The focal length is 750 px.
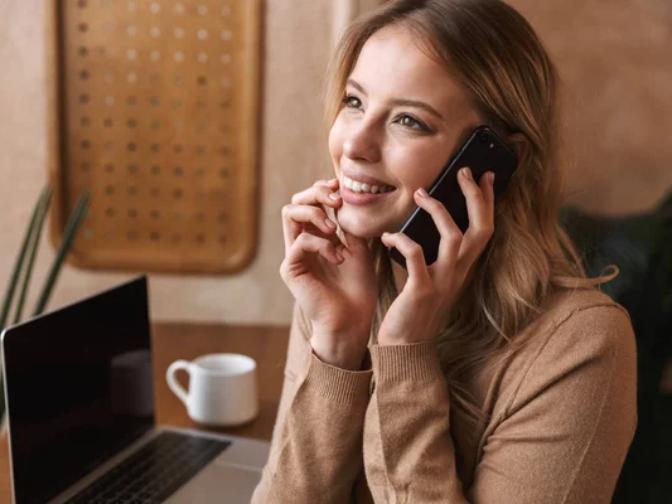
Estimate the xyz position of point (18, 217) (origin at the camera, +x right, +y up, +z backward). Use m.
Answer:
(-0.92, 0.10, -2.19)

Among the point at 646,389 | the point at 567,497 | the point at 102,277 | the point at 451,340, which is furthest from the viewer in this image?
the point at 102,277

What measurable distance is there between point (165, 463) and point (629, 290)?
125 cm

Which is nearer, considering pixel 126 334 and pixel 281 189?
pixel 126 334

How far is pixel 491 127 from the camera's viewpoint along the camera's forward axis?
98 centimetres

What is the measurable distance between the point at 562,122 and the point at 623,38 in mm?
1199

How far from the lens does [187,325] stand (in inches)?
75.5

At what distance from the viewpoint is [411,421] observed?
2.96 ft

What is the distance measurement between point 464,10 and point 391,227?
0.29m

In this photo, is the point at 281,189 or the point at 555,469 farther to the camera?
the point at 281,189

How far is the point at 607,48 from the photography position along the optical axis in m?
2.11

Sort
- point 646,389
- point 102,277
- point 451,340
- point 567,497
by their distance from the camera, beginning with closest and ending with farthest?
point 567,497 < point 451,340 < point 646,389 < point 102,277

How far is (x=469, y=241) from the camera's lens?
37.7 inches

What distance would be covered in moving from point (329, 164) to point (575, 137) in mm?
1019

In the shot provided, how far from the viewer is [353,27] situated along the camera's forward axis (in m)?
1.06

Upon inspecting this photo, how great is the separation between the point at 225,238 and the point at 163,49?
1.83ft

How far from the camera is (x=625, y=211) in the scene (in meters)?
2.22

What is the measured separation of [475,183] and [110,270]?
1518 millimetres

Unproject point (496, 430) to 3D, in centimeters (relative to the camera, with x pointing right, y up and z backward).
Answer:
(20, -22, -93)

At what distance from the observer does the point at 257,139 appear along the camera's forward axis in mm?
2140

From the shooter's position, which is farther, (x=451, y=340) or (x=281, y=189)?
(x=281, y=189)

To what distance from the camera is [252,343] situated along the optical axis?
5.87ft

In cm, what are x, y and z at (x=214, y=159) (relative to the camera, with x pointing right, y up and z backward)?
(-35, 27, -216)
